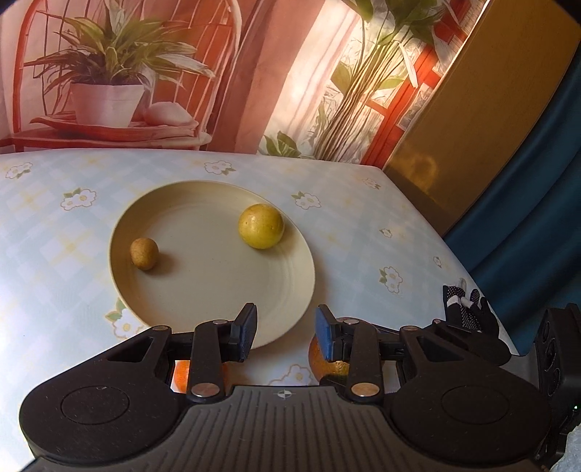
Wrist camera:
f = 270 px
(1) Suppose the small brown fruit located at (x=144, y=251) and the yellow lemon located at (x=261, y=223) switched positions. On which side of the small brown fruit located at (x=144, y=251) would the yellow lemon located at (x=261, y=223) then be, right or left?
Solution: left
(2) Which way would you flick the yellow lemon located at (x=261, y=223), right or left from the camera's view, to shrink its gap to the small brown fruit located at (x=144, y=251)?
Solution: left
